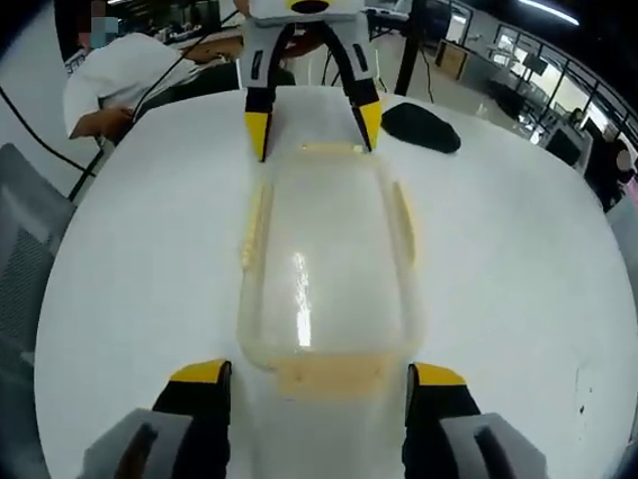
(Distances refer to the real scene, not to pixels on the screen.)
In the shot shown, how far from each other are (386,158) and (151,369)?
272mm

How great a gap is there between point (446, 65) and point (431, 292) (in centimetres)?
473.2

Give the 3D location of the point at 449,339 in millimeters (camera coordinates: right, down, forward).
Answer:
(89, 67, 132)

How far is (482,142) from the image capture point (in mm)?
285

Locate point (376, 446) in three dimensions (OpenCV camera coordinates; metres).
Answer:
(0.034, 0.119, 0.095)

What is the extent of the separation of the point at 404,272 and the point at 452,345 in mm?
63

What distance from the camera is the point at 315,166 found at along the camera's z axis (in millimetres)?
211

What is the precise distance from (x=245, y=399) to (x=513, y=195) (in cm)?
34.6

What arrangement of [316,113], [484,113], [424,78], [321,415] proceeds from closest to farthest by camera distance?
1. [321,415]
2. [316,113]
3. [484,113]
4. [424,78]

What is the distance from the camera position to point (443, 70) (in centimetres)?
303.9

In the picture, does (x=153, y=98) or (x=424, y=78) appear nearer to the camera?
(x=153, y=98)

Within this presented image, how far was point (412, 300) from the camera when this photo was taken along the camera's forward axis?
0.482ft

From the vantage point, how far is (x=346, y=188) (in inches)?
7.77

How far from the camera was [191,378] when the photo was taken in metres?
0.086

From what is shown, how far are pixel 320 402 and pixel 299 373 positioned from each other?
21 mm

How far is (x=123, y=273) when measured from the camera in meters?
0.142

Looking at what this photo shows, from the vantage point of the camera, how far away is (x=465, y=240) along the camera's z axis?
0.177 metres

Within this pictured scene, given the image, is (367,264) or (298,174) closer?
(367,264)

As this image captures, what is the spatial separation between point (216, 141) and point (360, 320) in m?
0.232

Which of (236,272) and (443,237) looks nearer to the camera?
(236,272)

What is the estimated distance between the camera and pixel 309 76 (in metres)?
1.911

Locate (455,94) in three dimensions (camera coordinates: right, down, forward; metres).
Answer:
(1.890, -2.029, 2.429)

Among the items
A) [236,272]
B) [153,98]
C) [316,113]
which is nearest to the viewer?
[236,272]
